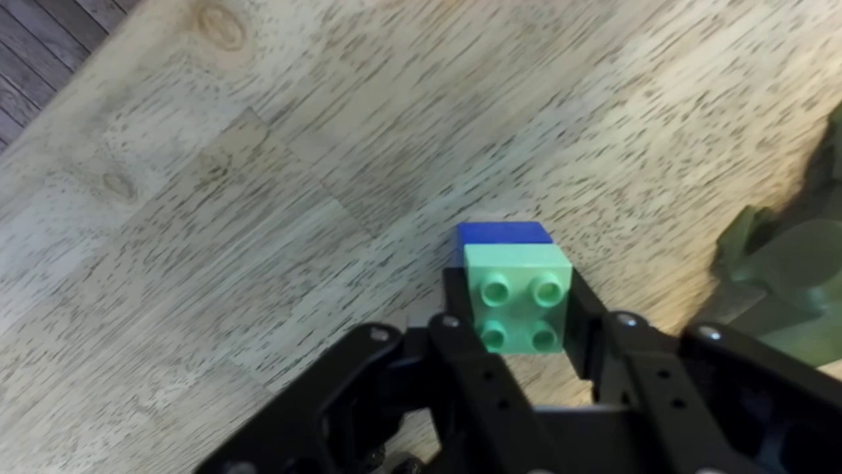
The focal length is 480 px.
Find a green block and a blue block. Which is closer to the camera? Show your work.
Green block: pixel (518, 295), depth ≈ 14.9 cm
Blue block: pixel (504, 233), depth ≈ 16.9 cm
Depths: 14.9 < 16.9
Closer to the camera: green block
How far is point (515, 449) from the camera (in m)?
0.07
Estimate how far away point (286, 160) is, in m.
0.17
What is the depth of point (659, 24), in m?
0.15
